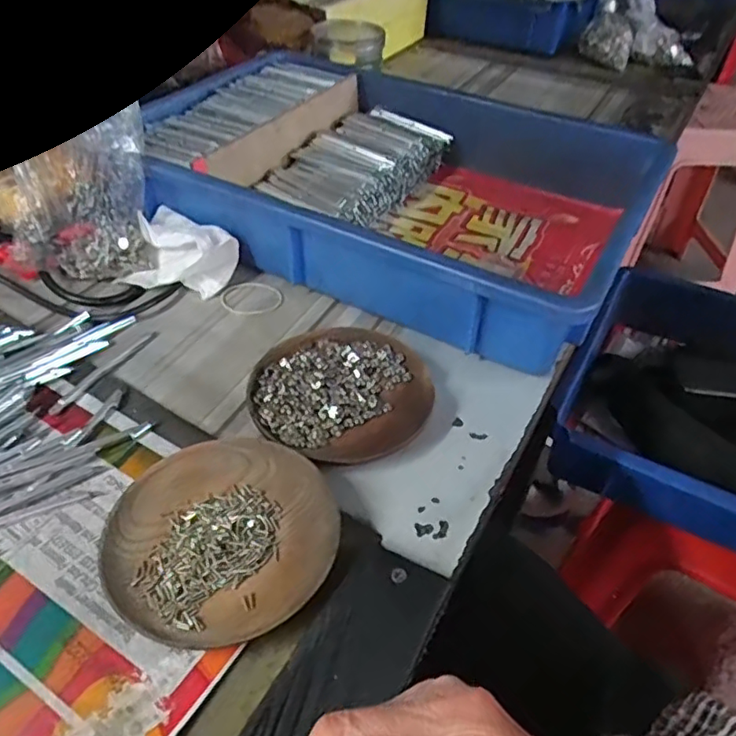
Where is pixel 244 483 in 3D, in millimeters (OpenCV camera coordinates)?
(-69, 65, 342)

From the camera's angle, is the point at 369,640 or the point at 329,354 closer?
the point at 369,640

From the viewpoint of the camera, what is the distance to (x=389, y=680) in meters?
0.27

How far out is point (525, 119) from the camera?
1.940 feet

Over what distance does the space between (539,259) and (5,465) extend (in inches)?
16.80

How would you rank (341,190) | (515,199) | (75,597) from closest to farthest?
(75,597), (341,190), (515,199)

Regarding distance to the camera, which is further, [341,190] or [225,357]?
[341,190]

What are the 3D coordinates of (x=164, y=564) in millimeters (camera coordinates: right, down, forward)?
(-100, 97, 300)

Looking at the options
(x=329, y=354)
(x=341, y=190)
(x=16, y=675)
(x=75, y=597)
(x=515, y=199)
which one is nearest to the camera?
(x=16, y=675)

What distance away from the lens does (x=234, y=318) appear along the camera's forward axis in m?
0.46

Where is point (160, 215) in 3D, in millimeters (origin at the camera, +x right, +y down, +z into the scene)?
(-172, -126, 503)

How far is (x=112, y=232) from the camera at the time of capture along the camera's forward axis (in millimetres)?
476

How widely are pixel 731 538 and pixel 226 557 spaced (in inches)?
16.39

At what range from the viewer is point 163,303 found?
467 mm

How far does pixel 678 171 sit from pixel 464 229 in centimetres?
116.5

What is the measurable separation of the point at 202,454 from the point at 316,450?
65 millimetres

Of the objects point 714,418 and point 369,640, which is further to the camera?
point 714,418

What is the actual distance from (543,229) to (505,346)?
192 millimetres

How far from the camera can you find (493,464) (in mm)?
370

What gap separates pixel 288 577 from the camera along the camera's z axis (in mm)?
299

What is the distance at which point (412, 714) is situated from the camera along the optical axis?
0.624ft

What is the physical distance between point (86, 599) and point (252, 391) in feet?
0.48

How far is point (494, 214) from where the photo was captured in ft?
1.91
